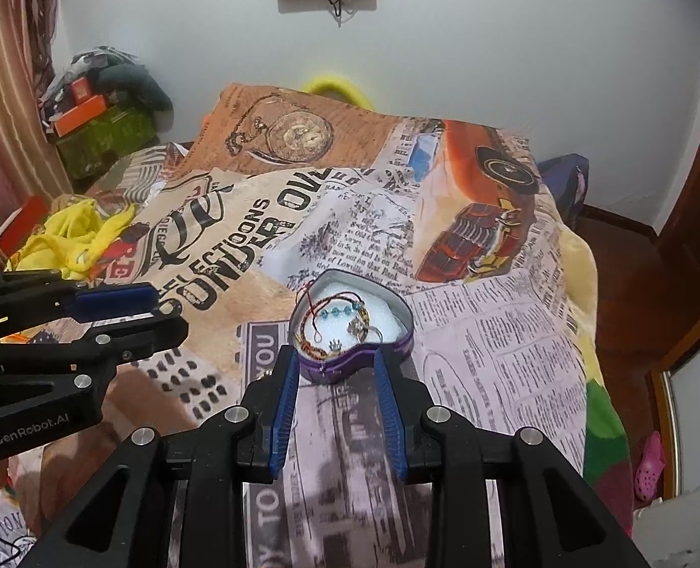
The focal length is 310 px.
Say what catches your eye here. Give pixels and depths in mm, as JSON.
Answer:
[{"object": "purple heart-shaped tin", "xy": [332, 369], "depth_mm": 225}]

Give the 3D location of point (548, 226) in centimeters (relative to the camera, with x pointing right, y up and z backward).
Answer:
(30.5, 8.6, -40.0)

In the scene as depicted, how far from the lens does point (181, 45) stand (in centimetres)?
102.4

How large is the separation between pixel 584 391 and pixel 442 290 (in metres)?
0.181

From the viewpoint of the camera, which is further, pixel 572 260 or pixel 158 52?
pixel 158 52

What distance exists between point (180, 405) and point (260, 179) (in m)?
0.299

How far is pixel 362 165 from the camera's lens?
52.1cm

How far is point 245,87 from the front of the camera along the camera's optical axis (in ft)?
1.915

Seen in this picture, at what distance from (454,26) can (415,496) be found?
1.425m

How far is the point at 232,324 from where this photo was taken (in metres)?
0.267

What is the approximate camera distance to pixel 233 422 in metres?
0.073

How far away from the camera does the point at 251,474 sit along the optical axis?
0.064 m

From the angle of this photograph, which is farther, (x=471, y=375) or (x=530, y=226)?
(x=530, y=226)

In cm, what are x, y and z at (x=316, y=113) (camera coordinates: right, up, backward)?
(-6.6, 35.2, -57.4)

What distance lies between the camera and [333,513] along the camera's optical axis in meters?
0.161

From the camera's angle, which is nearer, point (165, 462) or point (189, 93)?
point (165, 462)

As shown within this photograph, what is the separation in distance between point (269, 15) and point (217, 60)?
344mm

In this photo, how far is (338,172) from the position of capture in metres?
0.394
